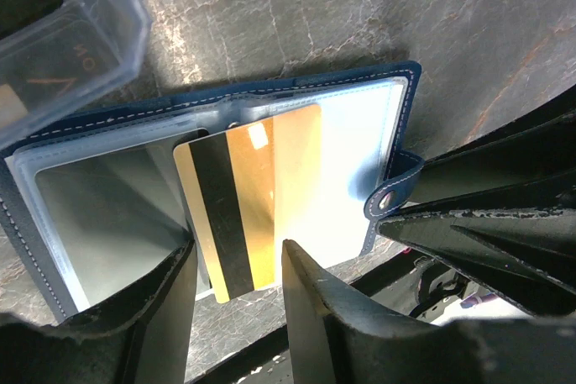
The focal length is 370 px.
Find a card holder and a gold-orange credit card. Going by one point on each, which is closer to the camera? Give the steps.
Card holder: pixel (40, 178), depth ≈ 10.8 cm
Gold-orange credit card: pixel (248, 167), depth ≈ 13.2 cm
Depths: 10.8 < 13.2
Closer: card holder
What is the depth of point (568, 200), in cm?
11.5
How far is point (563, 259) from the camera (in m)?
0.14
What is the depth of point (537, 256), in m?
0.14
